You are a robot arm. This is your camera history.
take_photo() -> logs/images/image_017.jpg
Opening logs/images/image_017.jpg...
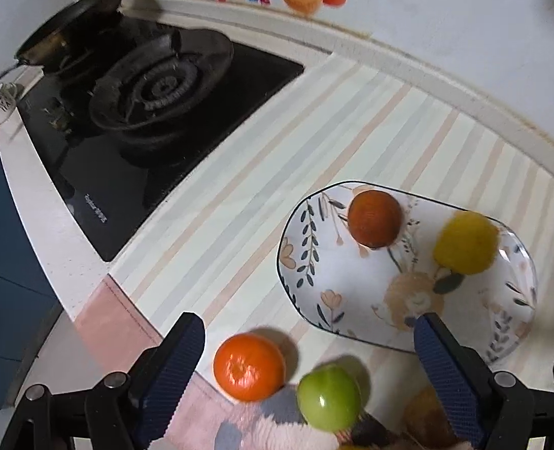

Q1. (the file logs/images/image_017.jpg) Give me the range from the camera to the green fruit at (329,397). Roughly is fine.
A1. 0.22m

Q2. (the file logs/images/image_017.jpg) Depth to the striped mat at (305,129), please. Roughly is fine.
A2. 0.39m

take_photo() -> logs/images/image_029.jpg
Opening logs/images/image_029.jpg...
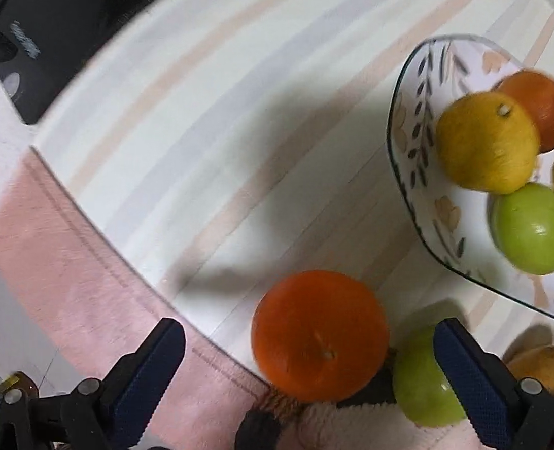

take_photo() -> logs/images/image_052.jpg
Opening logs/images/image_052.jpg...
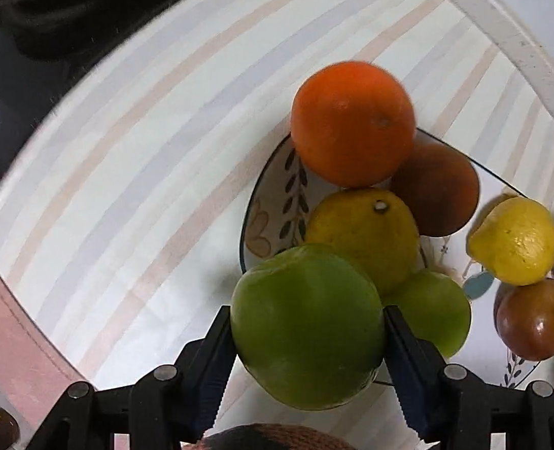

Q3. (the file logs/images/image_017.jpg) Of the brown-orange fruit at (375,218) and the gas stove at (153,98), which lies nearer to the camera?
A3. the brown-orange fruit

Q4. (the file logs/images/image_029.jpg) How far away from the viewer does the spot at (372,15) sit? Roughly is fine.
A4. 0.17m

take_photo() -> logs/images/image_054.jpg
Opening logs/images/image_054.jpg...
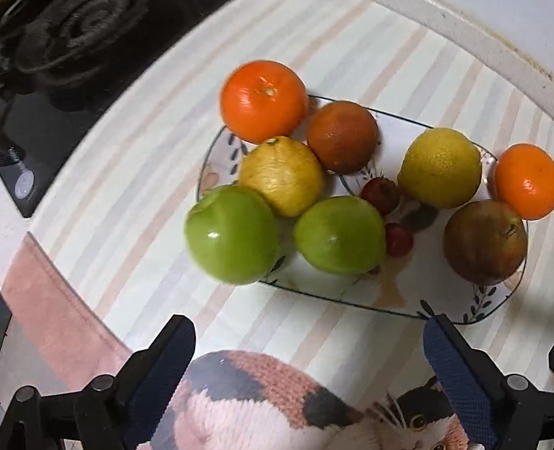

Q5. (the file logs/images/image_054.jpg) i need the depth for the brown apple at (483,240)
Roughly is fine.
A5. 0.17m

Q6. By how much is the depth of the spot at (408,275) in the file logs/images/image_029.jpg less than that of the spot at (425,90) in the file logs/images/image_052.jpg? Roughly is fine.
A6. 0.05m

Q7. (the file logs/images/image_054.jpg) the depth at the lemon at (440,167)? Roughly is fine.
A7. 0.19m

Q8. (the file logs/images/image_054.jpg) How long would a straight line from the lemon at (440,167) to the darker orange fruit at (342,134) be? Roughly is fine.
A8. 0.07m

